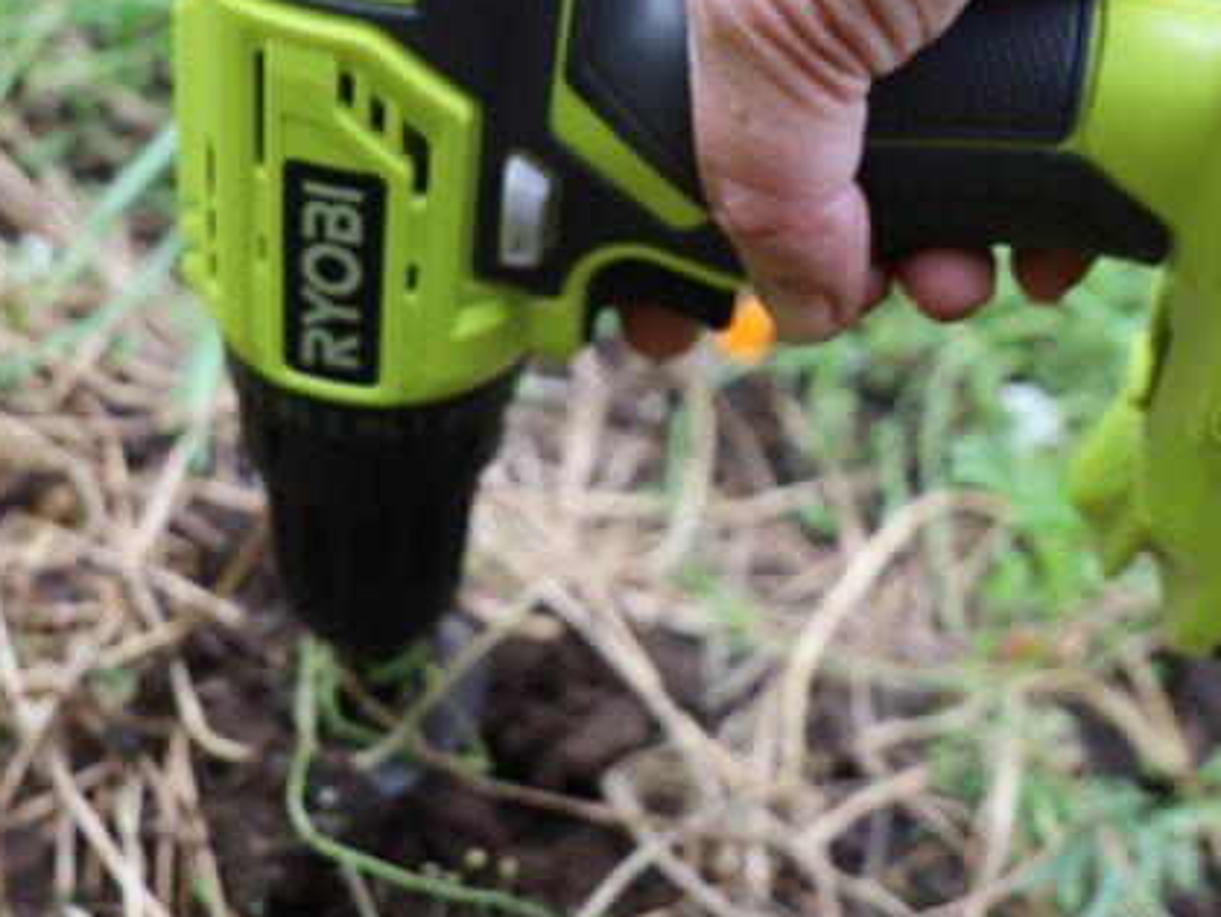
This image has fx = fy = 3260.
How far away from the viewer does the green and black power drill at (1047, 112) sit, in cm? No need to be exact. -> 48 cm.
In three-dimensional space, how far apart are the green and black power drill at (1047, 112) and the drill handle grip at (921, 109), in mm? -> 19 mm.
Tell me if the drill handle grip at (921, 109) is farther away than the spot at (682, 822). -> No.
